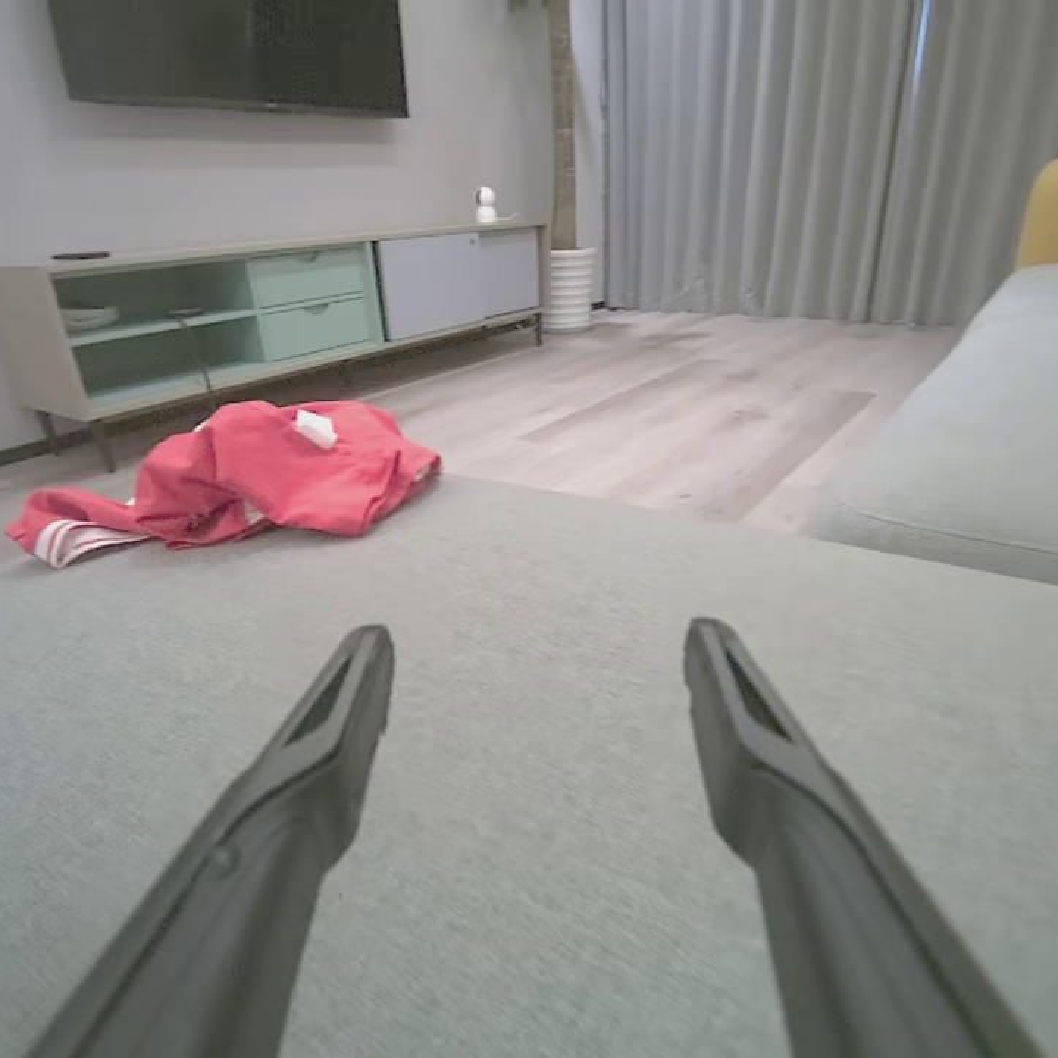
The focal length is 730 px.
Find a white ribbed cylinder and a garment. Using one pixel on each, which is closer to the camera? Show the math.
White ribbed cylinder: pixel (569, 262), depth ~ 326.3 cm
Garment: pixel (243, 475), depth ~ 46.4 cm
Compare the depths: 46.4 < 326.3
Answer: garment
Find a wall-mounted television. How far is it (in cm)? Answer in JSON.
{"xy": [157, 53], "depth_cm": 192.2}
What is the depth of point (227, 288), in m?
2.091
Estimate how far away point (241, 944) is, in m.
0.063
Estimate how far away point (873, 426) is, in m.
1.899
